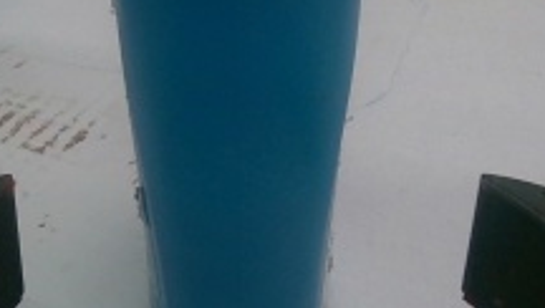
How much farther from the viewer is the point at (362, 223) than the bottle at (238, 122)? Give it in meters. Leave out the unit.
0.120

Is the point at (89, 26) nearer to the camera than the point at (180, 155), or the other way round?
point at (180, 155)

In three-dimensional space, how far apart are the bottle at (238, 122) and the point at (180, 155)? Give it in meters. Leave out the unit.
0.016

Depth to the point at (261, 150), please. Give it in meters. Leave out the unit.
0.119

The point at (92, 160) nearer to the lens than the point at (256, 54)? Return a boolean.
False

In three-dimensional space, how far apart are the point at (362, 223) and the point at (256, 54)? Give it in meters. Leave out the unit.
0.141

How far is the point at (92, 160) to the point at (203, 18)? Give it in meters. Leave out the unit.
0.178

